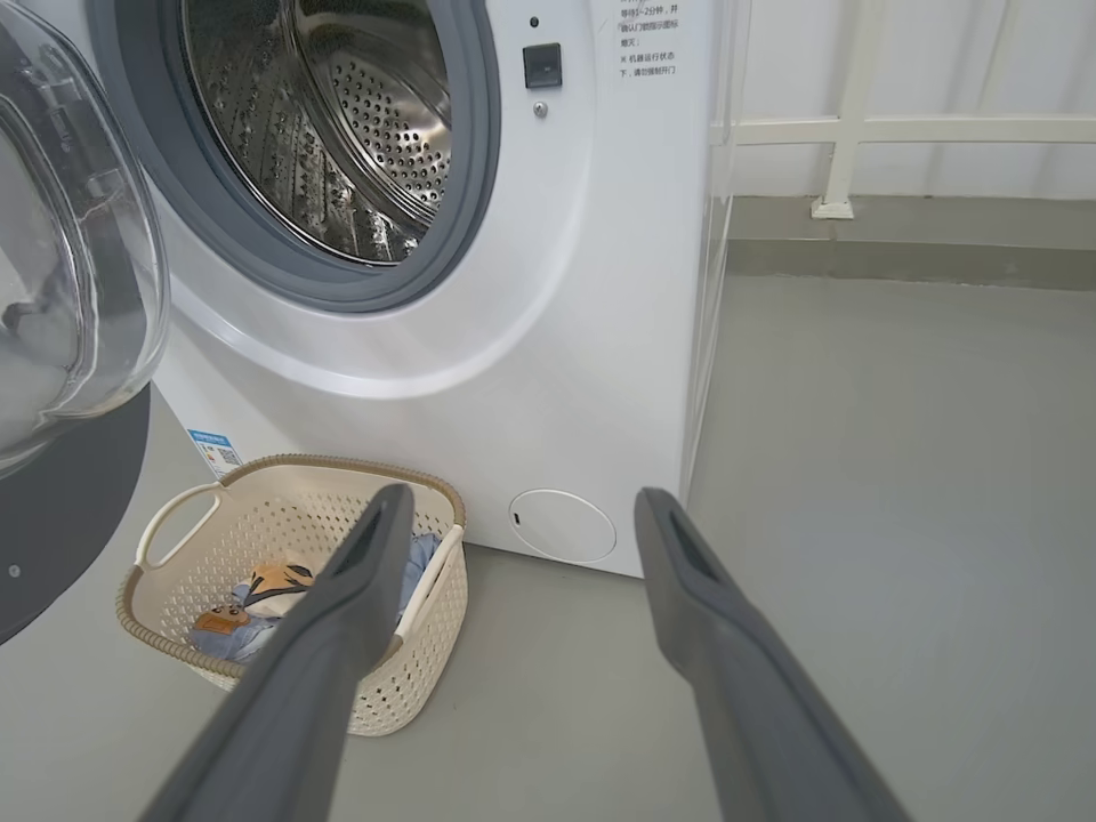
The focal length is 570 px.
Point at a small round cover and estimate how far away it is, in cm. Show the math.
Position in the image: (562, 526)
Edges: (508, 513), (616, 540)
Apparent span = √((616 - 508)² + (540 - 513)²) = 111 px
Real span ≈ 10.4 cm
Depth = focal length · real span / apparent span = 570 · 10.4 / 111 = 53.4 cm
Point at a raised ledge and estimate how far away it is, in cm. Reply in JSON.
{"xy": [976, 230], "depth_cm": 90.9}
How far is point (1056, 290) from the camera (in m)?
0.851
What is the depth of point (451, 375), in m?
0.470
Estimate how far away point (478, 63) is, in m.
0.318
